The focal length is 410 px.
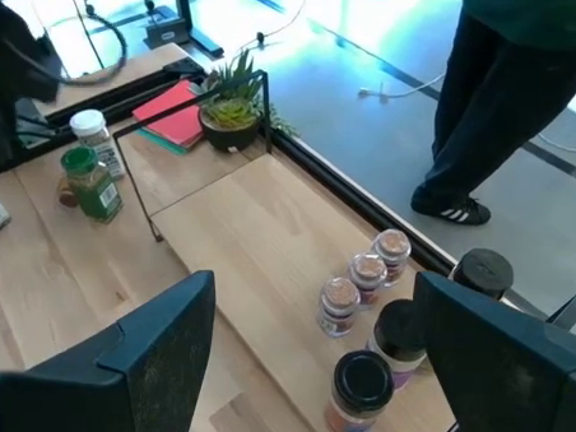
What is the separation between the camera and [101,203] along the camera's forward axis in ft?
1.819

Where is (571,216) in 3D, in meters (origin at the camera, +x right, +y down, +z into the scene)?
(1.104, 0.000, 1.620)

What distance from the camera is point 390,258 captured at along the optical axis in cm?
43.4

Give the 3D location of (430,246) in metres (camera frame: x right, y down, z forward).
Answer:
(0.186, 0.040, 0.544)

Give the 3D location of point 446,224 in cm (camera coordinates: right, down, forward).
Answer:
(60.7, 3.4, 159.2)

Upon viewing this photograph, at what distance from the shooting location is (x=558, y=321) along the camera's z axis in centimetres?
30.5

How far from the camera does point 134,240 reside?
566 mm

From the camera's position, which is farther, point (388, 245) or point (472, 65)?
point (472, 65)

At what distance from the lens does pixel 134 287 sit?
519 mm

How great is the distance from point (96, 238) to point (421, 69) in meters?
2.208

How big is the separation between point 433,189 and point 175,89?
1.054m

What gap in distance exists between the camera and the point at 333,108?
82.27 inches

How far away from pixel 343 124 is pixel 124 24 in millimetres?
1668

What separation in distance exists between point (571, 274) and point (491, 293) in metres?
1.380

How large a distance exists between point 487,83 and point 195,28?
208.9 cm

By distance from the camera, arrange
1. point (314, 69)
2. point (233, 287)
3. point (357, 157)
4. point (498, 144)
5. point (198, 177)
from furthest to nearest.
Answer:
point (314, 69)
point (357, 157)
point (498, 144)
point (198, 177)
point (233, 287)

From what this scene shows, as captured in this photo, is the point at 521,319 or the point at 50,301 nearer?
the point at 521,319

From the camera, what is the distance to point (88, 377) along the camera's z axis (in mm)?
55

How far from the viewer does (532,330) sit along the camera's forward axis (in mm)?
72

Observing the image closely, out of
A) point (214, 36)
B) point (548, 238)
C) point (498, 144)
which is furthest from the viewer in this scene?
point (214, 36)

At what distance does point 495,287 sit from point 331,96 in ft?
6.385

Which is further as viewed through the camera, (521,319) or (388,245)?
(388,245)

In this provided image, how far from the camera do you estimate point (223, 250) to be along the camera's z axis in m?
0.504
